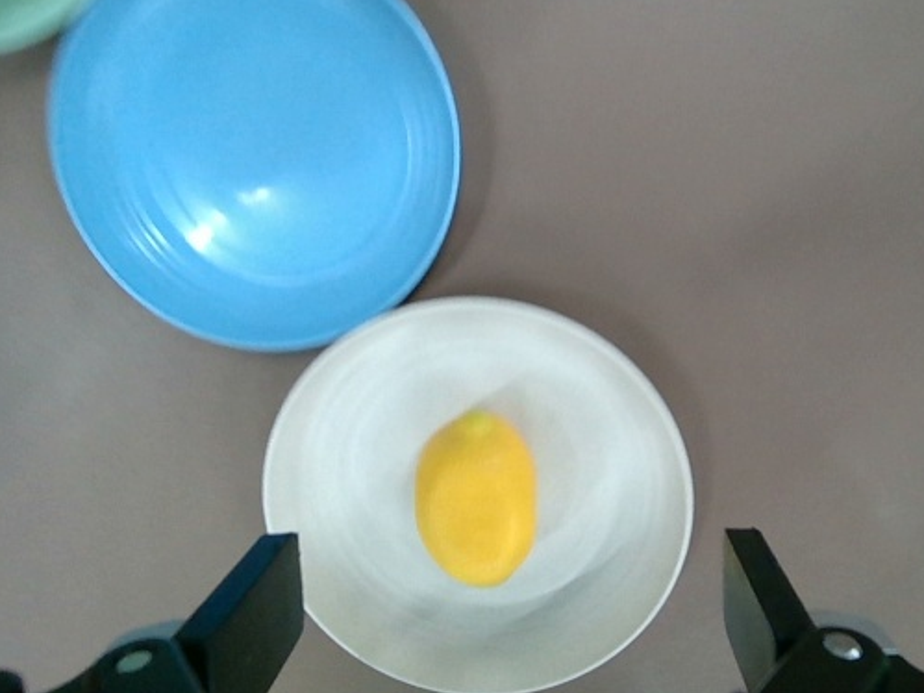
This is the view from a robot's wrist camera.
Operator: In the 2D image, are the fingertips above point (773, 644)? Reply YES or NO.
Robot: YES
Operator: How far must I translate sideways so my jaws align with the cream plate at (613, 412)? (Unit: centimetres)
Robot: 4.0 centimetres right
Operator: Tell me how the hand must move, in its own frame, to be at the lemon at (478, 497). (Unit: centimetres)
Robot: 2.6 centimetres left; 6.1 centimetres down; 16.7 centimetres forward
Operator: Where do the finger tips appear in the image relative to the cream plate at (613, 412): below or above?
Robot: below
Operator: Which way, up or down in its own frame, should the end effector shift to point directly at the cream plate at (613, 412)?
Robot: down
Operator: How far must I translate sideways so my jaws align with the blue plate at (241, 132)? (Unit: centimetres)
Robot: 14.5 centimetres left
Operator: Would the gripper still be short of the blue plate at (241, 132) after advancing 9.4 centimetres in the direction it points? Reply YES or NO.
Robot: YES
